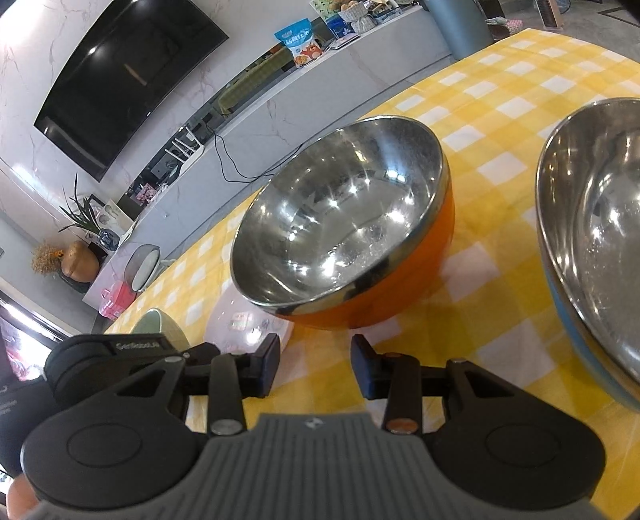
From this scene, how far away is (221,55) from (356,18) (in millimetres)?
746

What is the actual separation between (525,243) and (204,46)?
167.7 centimetres

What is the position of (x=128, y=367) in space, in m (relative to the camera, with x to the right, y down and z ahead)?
(-0.098, 0.051, 0.129)

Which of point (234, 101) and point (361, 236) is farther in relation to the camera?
point (234, 101)

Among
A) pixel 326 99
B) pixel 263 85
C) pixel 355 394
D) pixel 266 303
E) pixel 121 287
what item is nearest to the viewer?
pixel 266 303

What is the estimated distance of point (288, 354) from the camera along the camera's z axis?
0.669 ft

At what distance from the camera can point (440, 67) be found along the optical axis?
114.9 centimetres

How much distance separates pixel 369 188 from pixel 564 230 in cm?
11.8

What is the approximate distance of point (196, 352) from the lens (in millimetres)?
189

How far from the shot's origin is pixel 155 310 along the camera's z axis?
25.7 cm

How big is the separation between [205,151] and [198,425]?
61.16 inches

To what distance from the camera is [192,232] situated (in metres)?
1.776

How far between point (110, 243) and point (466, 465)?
7.732 ft

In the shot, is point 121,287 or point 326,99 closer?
point 326,99

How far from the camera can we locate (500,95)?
212 mm

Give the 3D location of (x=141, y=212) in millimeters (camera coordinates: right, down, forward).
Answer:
(-1191, -393, 1786)

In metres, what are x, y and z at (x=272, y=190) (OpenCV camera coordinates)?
(-0.028, -0.052, 0.192)

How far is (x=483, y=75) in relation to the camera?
0.243 metres

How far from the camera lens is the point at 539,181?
0.078 m

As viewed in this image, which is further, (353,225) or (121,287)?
(121,287)

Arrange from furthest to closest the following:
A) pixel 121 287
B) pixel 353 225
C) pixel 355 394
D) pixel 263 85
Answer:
pixel 121 287 → pixel 263 85 → pixel 353 225 → pixel 355 394

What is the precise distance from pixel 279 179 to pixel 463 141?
155 millimetres

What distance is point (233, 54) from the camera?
128.5cm
